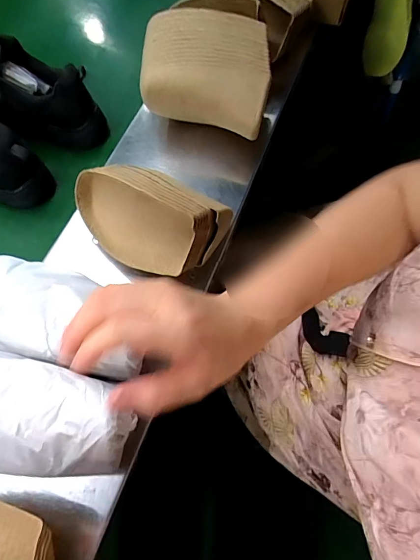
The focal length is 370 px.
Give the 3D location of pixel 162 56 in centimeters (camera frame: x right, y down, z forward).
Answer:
(-6.9, -32.7, 51.6)

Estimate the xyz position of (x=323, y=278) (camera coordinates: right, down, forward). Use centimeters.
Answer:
(10.0, -0.2, 33.8)

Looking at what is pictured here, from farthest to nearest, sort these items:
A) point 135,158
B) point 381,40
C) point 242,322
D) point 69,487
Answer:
point 381,40 > point 135,158 > point 69,487 > point 242,322

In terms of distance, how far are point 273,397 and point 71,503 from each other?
1.004ft

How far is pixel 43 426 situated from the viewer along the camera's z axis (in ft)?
1.10

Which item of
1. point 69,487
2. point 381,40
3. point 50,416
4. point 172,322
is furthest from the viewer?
point 381,40

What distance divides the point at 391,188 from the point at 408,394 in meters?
0.17

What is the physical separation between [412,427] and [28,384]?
0.32 metres

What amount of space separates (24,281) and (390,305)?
38.1 cm

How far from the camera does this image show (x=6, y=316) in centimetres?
38.0

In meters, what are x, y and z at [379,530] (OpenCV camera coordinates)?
(0.109, 0.162, 0.261)

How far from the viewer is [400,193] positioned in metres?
0.33

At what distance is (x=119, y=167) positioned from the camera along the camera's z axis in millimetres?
470

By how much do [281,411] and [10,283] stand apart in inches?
16.30

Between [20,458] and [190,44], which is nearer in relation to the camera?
[20,458]

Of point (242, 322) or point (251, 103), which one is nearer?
point (242, 322)

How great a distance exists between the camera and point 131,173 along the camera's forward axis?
461mm

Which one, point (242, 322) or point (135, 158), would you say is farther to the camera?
point (135, 158)

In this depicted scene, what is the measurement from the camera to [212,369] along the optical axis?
247 mm

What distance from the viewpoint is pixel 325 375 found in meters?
0.52

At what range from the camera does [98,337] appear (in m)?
0.22

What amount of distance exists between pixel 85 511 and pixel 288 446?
0.980 feet

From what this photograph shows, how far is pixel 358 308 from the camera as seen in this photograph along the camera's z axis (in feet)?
1.72
